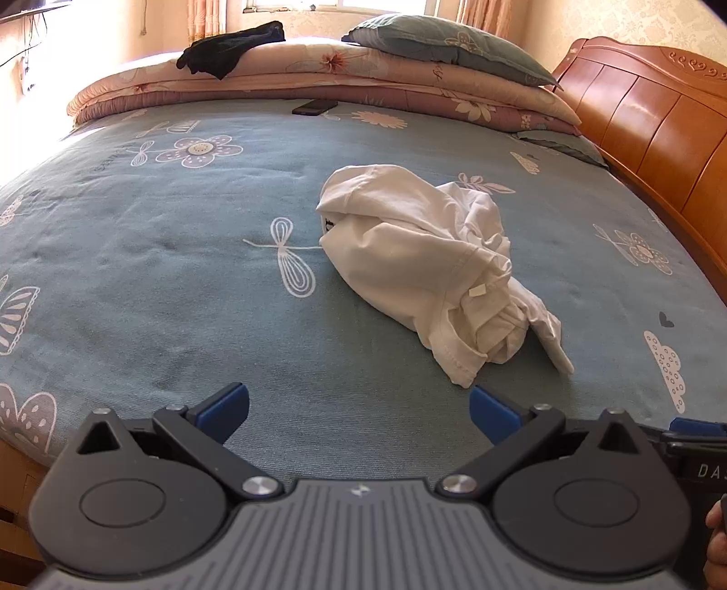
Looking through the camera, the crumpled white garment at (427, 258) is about 27.8 cm away.
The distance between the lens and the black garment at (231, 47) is 74.1 cm.
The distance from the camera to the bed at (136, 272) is 31.7 cm.
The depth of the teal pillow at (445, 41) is 76.9 cm.
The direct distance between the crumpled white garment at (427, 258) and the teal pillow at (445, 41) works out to 93.1 cm.
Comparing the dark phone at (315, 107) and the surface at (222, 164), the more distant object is the dark phone at (315, 107).
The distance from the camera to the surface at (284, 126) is 68.6 cm.
